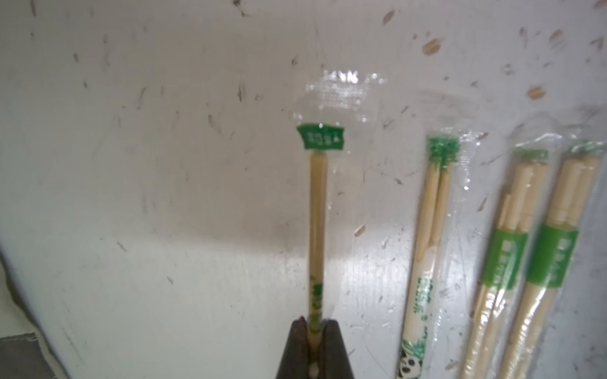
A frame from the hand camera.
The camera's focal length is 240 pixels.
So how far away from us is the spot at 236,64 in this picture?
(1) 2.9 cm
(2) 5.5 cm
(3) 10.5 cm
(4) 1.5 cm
(3)
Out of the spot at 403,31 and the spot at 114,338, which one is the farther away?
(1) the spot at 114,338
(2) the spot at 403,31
(1)
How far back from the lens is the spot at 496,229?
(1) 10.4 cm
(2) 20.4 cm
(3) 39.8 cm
(1)
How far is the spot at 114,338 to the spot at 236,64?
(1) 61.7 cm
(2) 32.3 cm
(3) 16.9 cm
(3)
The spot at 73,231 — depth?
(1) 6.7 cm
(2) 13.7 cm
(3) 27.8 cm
(2)
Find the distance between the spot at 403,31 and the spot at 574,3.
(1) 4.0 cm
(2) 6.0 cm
(2)
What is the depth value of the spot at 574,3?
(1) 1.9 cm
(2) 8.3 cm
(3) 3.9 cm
(2)
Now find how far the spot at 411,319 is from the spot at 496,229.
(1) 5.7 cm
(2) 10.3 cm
(1)
